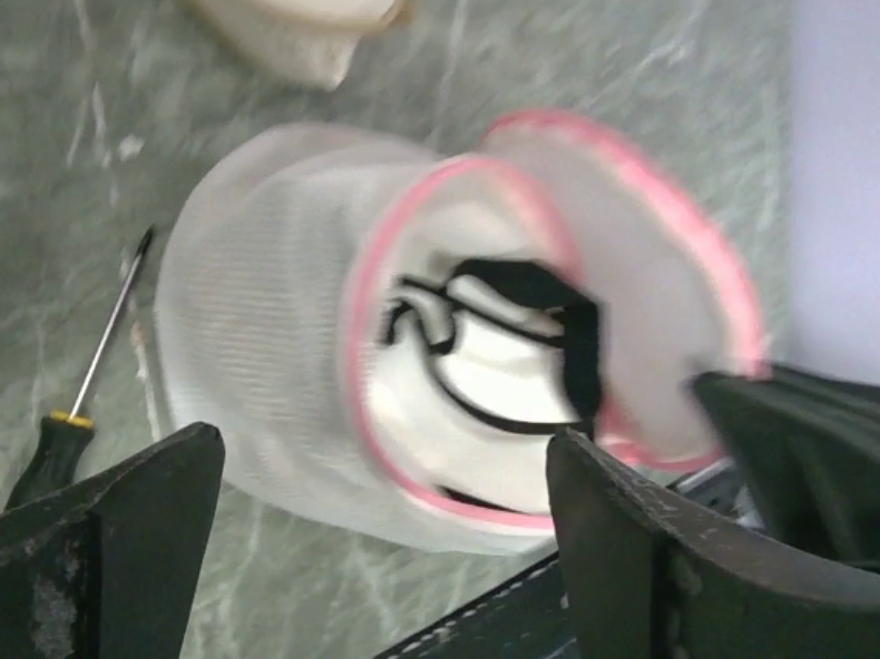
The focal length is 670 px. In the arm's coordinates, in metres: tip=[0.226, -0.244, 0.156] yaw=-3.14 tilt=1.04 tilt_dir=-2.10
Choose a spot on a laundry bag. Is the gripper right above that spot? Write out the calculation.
Laundry bag: pixel (426, 309)
Spot straight below the gripper: (188, 397)
Error right in the image ≈ 0.080 m
Error up in the image ≈ 0.032 m
Image right, in the arm's axes = (cos(yaw), sin(yaw)) = (cos(-3.14), sin(-3.14)) = (-1.000, -0.002)
Image up, in the arm's axes = (-sin(yaw), cos(yaw)) = (0.002, -1.000)
Move = error right × image right + error up × image up = 0.080 × (-1.000, -0.002) + 0.032 × (0.002, -1.000) = (-0.080, -0.032) m
Target = tip + move = (0.226, -0.244) + (-0.080, -0.032) = (0.146, -0.276) m
Distance to move = √((-0.080)² + (-0.032)²) = 0.086 m
Lined up (within 0.02 m)? 0.086 ≥ 0.02, so no
